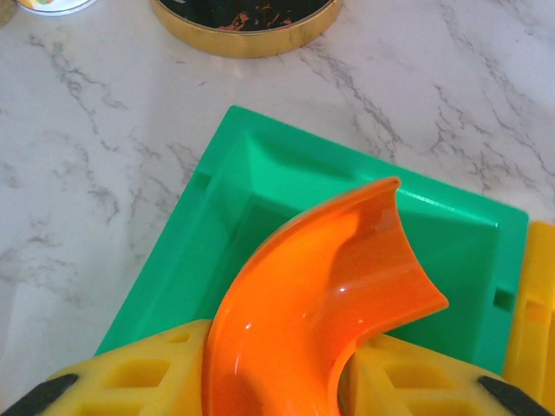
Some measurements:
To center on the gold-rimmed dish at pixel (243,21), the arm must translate left.
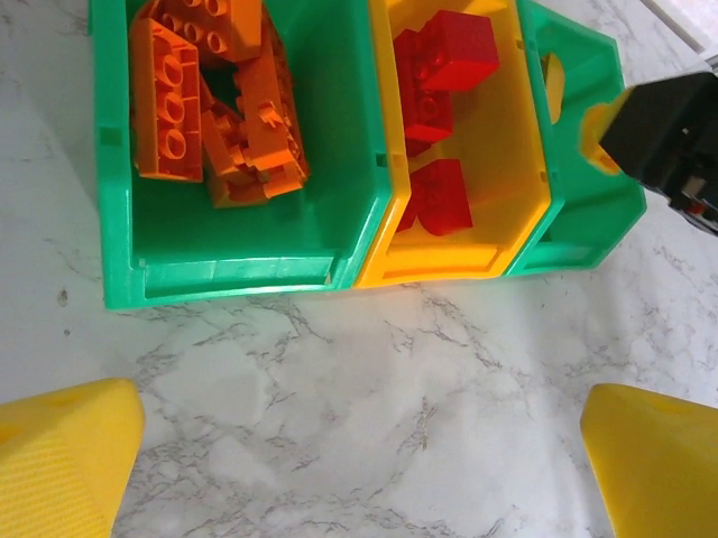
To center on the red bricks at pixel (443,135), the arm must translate right.
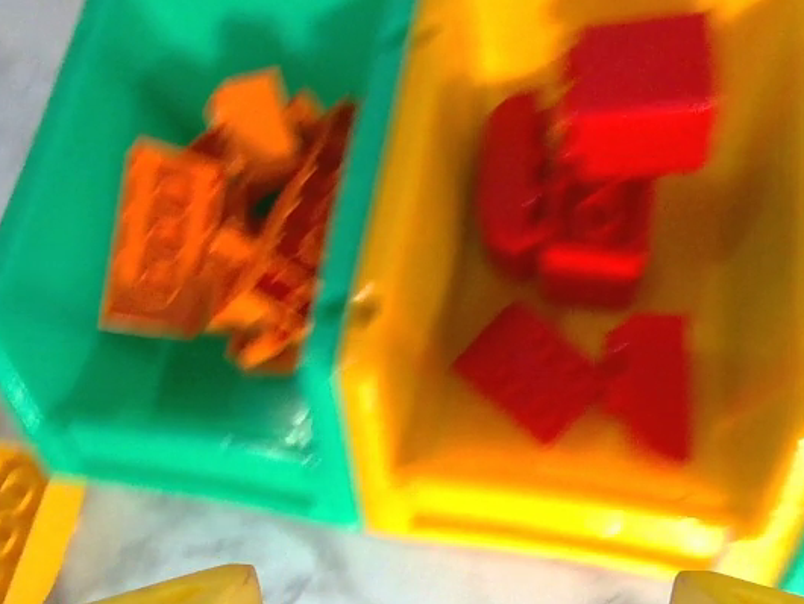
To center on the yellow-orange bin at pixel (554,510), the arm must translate right.
